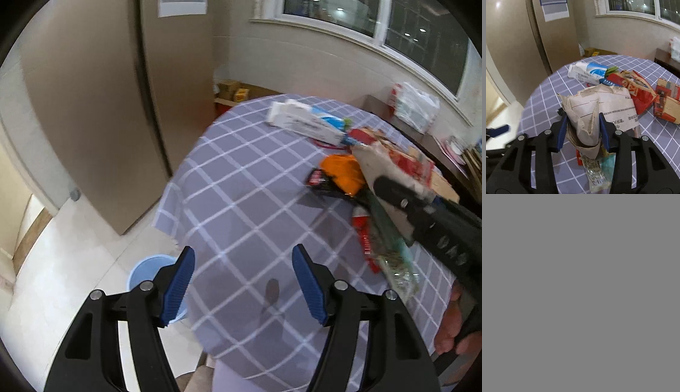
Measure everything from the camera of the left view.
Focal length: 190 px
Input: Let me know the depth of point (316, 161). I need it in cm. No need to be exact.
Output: 22 centimetres
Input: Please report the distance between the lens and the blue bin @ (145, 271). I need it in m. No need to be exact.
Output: 0.58 metres
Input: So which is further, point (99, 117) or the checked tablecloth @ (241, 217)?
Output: point (99, 117)
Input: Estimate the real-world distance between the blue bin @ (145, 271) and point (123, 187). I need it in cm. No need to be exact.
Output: 41 centimetres
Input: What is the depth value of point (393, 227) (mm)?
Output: 126 millimetres
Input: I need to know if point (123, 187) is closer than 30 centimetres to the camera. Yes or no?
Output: no
